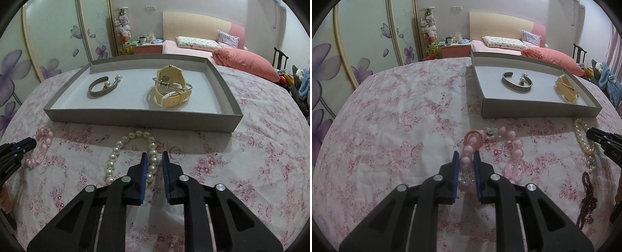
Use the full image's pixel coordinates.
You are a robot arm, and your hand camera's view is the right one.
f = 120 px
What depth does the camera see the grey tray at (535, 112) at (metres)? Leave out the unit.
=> 0.157
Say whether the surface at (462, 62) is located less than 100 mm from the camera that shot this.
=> No
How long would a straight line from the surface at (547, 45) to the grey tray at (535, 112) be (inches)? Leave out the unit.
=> 102.8
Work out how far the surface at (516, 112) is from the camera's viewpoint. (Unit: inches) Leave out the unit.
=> 6.1
